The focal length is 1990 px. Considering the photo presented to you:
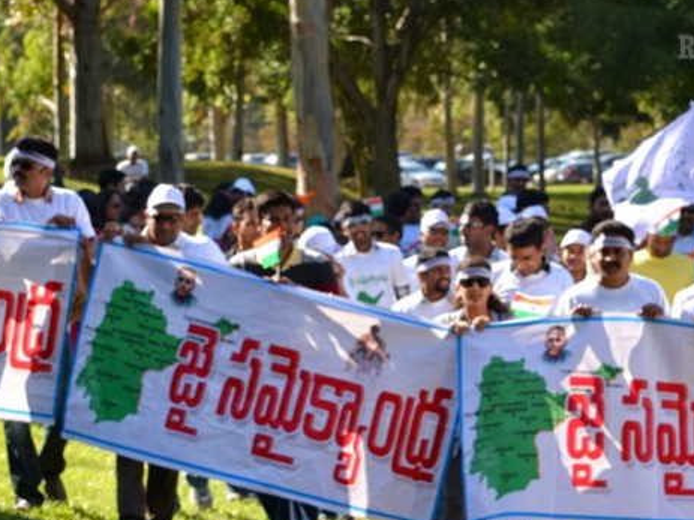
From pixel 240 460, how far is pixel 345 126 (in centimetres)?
3457

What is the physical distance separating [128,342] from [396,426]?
58.5 inches

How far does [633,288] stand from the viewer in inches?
422

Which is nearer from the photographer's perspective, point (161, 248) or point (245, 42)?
point (161, 248)

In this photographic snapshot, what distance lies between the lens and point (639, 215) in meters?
14.7

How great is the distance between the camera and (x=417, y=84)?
4654 centimetres

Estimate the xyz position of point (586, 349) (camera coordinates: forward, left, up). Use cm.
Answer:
(1044, -126, -47)

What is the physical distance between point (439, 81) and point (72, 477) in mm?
37981

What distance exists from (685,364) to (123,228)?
3.35 meters

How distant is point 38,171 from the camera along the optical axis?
11046mm

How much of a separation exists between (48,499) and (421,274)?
8.47ft

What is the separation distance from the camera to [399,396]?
1051 centimetres

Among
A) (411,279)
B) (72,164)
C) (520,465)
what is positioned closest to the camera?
(520,465)

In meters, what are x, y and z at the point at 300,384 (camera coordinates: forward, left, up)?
(10.58, 0.25, -0.66)

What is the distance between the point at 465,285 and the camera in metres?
10.6

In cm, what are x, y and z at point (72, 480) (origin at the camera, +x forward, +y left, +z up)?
(1314, 180, -145)

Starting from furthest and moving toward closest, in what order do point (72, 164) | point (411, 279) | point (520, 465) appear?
1. point (72, 164)
2. point (411, 279)
3. point (520, 465)

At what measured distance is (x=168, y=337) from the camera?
1059 centimetres

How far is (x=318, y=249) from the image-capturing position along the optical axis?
13187 millimetres

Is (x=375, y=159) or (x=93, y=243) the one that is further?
(x=375, y=159)

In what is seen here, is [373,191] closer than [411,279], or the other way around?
[411,279]

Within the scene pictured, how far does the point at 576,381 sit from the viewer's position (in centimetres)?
1043

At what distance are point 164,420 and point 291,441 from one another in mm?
682
